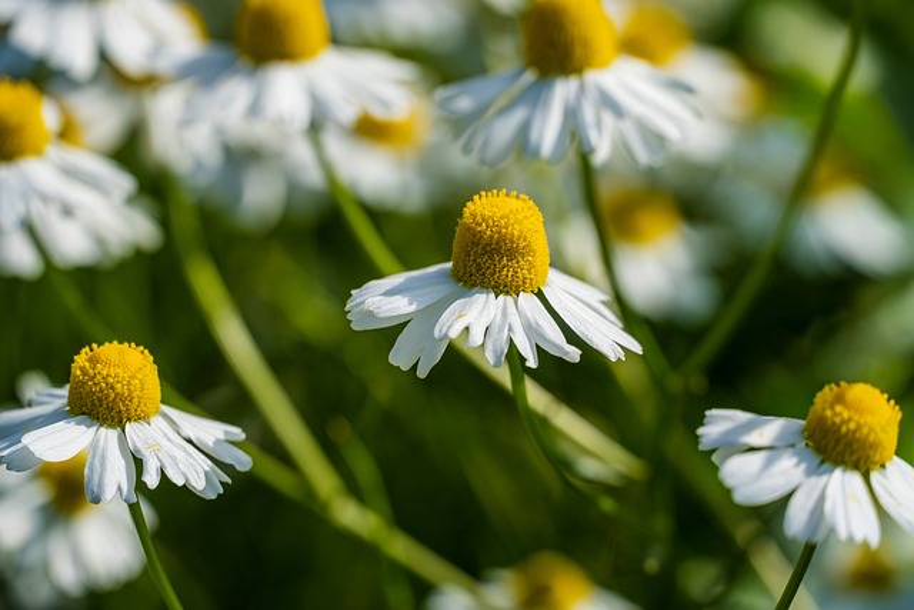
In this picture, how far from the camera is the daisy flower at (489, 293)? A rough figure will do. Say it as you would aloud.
Sixteen centimetres.
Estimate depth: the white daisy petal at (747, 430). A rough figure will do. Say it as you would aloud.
Fifteen centimetres.
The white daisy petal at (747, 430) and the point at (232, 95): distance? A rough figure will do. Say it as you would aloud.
Seven centimetres.
